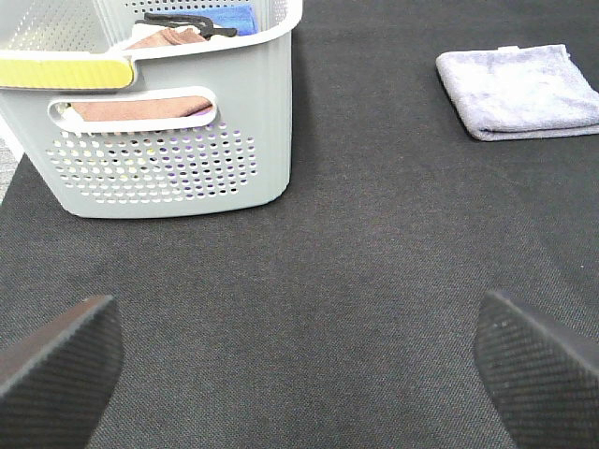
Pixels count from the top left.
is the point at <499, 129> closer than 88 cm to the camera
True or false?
true
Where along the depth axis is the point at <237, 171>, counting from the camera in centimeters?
Somewhere near 39.8 cm.
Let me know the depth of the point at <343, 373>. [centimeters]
Roughly 34.5 cm.
